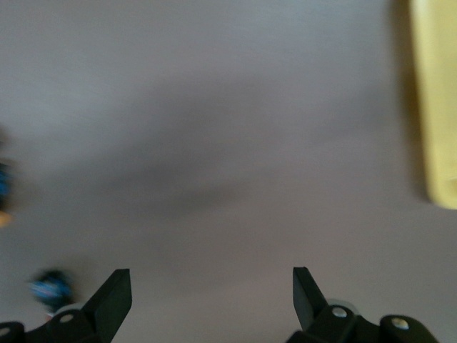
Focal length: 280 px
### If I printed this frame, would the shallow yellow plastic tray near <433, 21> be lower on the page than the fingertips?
no

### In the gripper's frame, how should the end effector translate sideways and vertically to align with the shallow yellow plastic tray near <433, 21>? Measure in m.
right 0.209 m / up 0.193 m

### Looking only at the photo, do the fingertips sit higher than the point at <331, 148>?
no

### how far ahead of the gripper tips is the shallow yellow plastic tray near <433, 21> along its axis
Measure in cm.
about 12.3 cm

